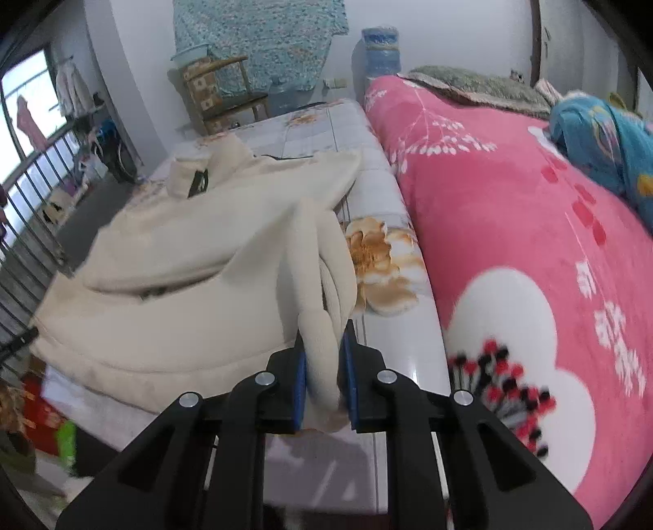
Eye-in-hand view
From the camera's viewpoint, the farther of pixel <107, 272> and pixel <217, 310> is pixel <107, 272>.
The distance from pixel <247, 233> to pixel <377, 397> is 8.5 inches.
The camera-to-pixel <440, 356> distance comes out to 6.2 inches.
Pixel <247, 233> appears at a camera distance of 9.8 inches.
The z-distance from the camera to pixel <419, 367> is 6.0 inches.
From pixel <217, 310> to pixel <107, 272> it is 8.6 inches.
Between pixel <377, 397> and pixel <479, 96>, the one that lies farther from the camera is pixel <479, 96>.
